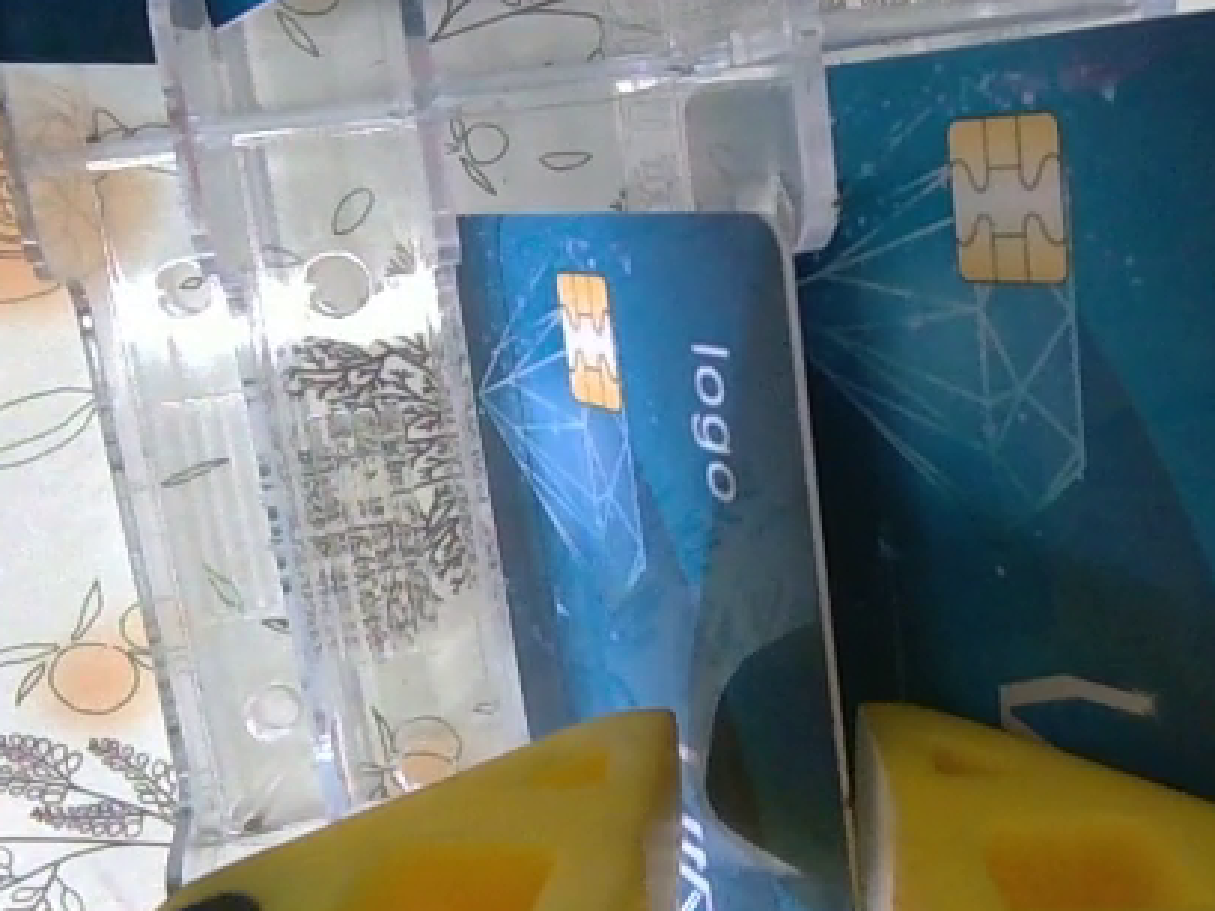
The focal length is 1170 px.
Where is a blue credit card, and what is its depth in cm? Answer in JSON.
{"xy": [1121, 302], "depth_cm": 7.0}
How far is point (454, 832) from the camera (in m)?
0.071
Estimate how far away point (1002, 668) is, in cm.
8.2
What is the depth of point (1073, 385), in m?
0.074
